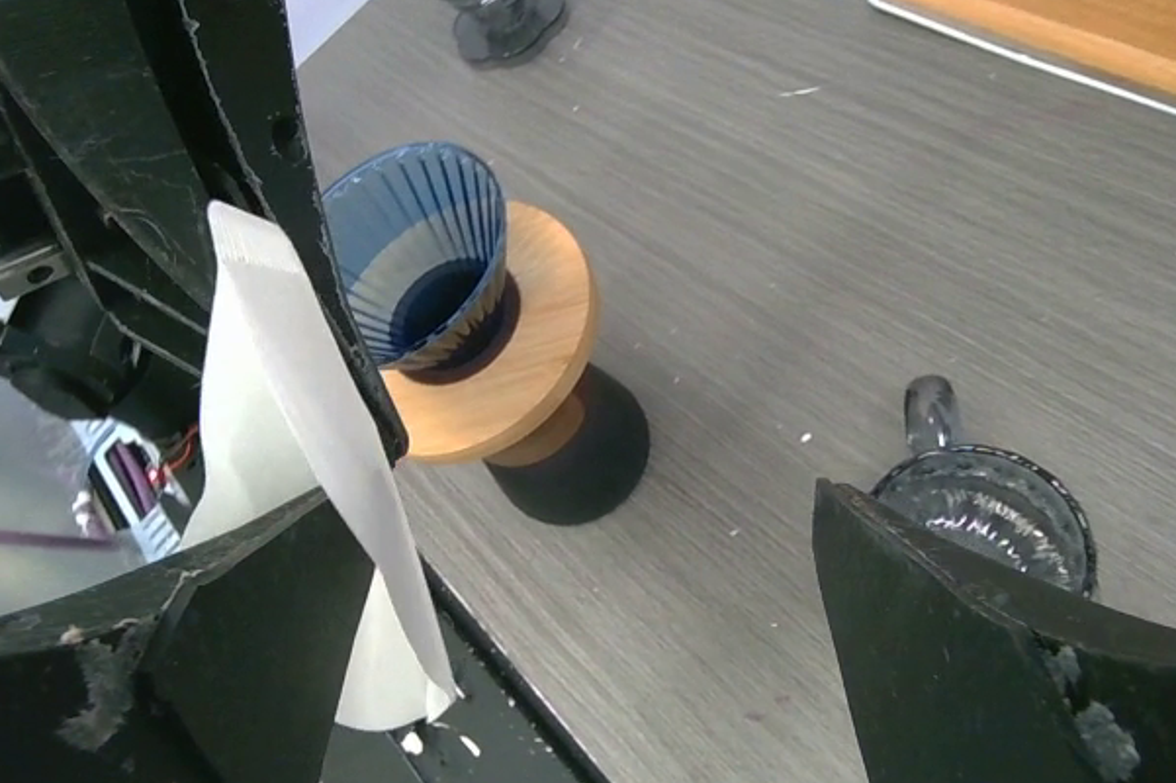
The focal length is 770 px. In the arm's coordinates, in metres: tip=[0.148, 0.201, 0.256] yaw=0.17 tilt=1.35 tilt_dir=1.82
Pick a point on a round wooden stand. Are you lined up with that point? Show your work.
Round wooden stand: at (576, 464)
Spot straight below the gripper: (776, 665)
Offset right in the image ≈ -0.082 m
Offset up in the image ≈ 0.091 m
Image right, in the arm's axes = (cos(yaw), sin(yaw)) = (cos(0.17), sin(0.17)) = (0.986, 0.169)
Image up, in the arm's axes = (-sin(yaw), cos(yaw)) = (-0.169, 0.986)
Move = offset right × image right + offset up × image up = -0.082 × (0.986, 0.169) + 0.091 × (-0.169, 0.986) = (-0.096, 0.076) m
New position = tip + move = (0.148, 0.201) + (-0.096, 0.076) = (0.052, 0.277) m
Length of the move = √((-0.096)² + 0.076²) = 0.122 m
Lined up (within 0.02 m)? 0.122 ≥ 0.02, so no
